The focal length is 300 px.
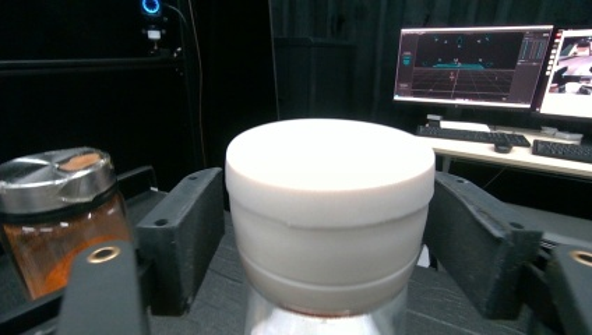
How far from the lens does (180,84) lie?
1234 mm

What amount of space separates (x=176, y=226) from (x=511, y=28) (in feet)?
5.430

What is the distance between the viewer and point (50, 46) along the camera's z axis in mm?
857

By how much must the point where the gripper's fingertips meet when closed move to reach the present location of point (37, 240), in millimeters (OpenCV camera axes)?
(-131, 28, 30)

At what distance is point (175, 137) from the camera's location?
1284 millimetres

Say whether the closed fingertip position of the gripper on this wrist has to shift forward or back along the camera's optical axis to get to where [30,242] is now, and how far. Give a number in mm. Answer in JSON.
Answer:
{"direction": "forward", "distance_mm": 30}

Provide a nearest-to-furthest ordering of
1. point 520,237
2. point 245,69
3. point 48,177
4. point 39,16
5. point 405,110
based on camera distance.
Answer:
point 520,237 → point 48,177 → point 39,16 → point 245,69 → point 405,110

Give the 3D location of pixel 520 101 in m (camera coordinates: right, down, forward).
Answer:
(0.999, -0.294, 1.340)

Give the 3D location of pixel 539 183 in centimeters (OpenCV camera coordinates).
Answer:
(111.6, 7.5, 137.7)

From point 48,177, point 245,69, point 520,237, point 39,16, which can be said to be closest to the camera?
point 520,237

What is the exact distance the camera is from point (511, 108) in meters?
1.359

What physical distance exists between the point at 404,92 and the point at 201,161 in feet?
3.463

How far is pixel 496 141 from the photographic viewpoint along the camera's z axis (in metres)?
1.220

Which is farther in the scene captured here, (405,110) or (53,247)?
(405,110)

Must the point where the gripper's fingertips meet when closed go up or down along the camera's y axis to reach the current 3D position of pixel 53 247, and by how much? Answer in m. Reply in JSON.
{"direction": "down", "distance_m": 0.032}

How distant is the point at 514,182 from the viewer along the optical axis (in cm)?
142.4

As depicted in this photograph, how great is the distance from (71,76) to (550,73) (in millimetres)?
1763

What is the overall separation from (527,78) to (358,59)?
0.877m

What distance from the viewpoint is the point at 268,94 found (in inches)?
44.98

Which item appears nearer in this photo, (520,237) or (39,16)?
(520,237)

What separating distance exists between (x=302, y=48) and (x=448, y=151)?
763 mm

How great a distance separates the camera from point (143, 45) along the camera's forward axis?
1.095 metres

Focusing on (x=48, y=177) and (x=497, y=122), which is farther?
(x=497, y=122)

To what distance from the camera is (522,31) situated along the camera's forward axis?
127.1 cm

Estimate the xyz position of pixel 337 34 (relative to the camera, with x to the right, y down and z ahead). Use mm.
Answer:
(260, -830, 1886)

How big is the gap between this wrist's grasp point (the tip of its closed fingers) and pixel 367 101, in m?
1.890

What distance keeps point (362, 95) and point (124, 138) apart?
1368 millimetres
